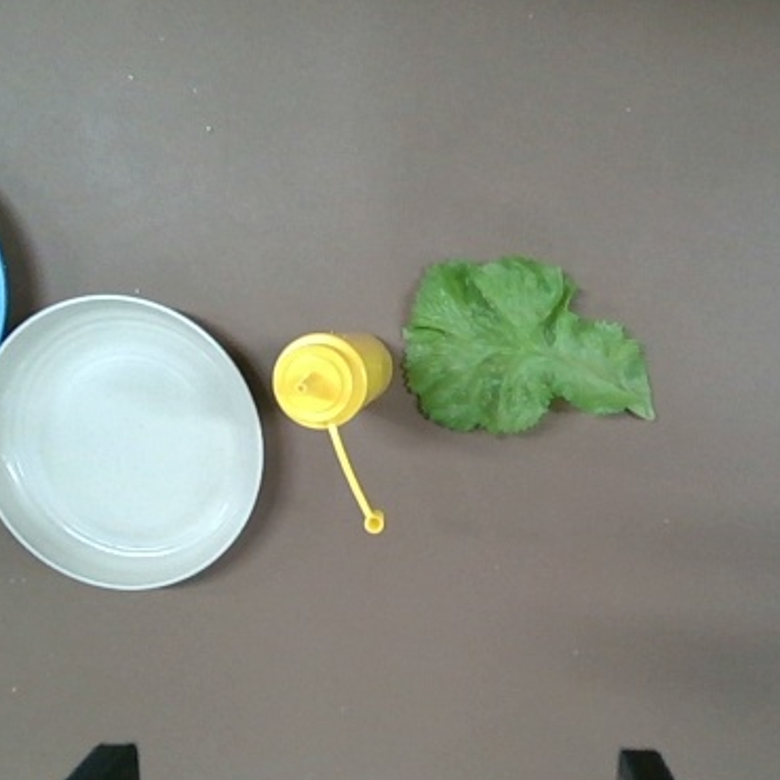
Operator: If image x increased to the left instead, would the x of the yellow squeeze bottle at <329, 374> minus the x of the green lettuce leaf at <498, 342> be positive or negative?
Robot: positive
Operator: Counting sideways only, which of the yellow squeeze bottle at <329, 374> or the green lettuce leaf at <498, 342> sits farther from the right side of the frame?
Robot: the yellow squeeze bottle
